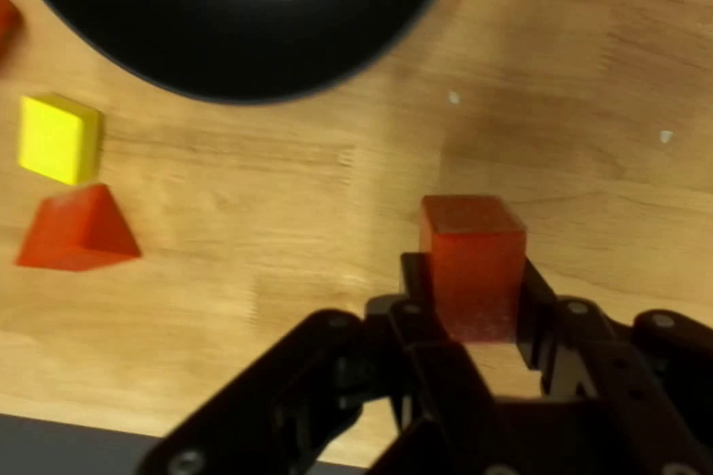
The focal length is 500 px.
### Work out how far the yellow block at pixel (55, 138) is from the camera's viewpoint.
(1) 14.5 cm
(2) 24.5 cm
2

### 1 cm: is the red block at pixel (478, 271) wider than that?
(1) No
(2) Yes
2

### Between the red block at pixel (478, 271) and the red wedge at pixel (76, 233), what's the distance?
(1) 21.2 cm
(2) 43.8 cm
1

